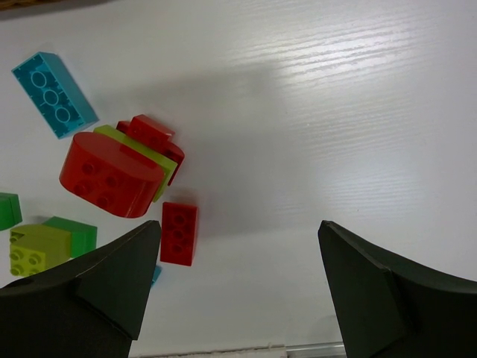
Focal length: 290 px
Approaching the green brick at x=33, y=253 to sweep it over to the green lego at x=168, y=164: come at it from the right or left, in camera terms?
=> Left
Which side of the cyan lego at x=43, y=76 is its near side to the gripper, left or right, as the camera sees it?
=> Right
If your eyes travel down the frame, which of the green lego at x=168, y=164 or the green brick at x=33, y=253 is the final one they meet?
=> The green brick
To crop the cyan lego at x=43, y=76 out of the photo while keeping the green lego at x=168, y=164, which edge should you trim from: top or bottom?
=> Top
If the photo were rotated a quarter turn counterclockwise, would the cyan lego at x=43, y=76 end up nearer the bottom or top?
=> Bottom
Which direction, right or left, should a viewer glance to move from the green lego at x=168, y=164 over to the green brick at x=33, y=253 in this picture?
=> Left
